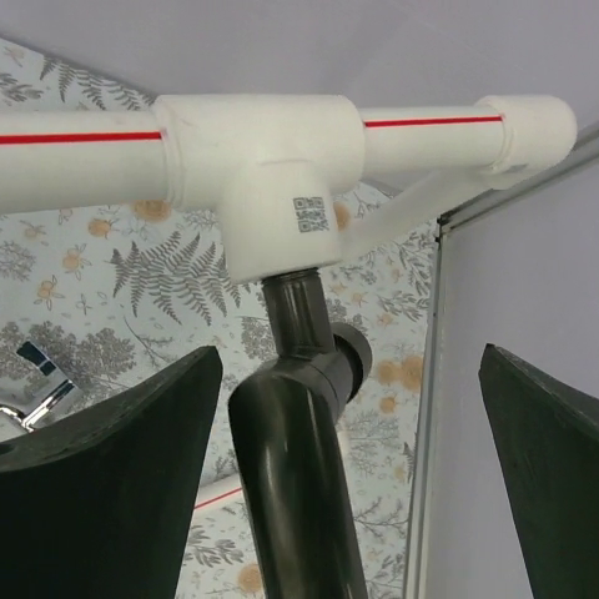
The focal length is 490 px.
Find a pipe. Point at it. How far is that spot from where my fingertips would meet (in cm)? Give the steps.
Where the fingertips would meet: at (349, 359), depth ≈ 14.9 cm
Pipe: at (24, 161), depth ≈ 11.6 cm
Ahead = object depth - fingertip depth = 11.6 - 14.9 = -3.3 cm
Right of the fingertips ≈ -7.7 cm
Down from the fingertips ≈ -5.1 cm
Straight-line distance = √(ahead² + right² + down²) = √((-3.3)² + (-7.7)² + (-5.1)²) = 9.8 cm
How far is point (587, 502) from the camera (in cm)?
8.5
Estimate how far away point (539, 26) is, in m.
0.408
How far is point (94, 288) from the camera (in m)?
0.469
